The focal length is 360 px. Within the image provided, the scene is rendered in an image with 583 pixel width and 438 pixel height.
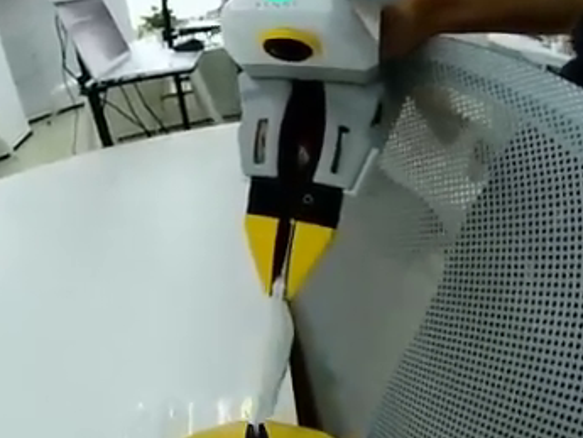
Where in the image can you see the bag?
[274, 354]

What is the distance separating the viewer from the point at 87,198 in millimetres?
568

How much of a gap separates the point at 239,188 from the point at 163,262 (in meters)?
0.18

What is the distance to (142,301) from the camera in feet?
1.20

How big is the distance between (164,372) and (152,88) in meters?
2.98

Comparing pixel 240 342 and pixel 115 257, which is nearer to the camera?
pixel 240 342

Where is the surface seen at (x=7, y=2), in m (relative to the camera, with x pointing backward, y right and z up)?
(-2.938, -3.550, 3.051)

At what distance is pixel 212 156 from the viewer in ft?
2.13

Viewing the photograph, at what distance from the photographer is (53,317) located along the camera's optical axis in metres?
0.35

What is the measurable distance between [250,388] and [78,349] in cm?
19.4

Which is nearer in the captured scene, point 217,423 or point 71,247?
point 217,423

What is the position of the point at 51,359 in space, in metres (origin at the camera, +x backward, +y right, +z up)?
(-0.300, -0.256, -0.147)

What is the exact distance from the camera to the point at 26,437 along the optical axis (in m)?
0.22

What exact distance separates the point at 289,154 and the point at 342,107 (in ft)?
0.13

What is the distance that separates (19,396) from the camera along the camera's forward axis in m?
0.26

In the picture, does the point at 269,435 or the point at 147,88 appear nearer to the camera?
the point at 269,435

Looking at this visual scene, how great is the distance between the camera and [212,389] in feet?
0.92

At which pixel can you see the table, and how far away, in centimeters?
(36, 340), 31.9 centimeters

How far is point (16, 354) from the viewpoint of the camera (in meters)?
0.30
